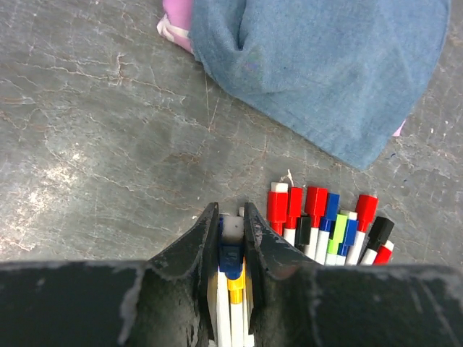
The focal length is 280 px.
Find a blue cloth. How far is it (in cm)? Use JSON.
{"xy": [338, 70], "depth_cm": 18.9}
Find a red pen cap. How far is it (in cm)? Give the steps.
Position in the image: (367, 204)
Opposite edges: (360, 230), (369, 195)
Size in pixels = sqrt((369 - 360)^2 + (230 - 195)^2) = 36 px
Real size: about 3.3 cm
Depth = focal length * real size / size in pixels = 280 * 3.3 / 36 = 25.7 cm
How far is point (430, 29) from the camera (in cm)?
22.2
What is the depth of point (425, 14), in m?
0.22
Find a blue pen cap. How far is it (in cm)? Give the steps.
Position in the image: (333, 198)
Opposite edges: (330, 219), (334, 194)
Size in pixels = sqrt((334 - 330)^2 + (219 - 194)^2) = 25 px
Real size: about 2.2 cm
Depth = focal length * real size / size in pixels = 280 * 2.2 / 25 = 24.6 cm
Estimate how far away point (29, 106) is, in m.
0.17
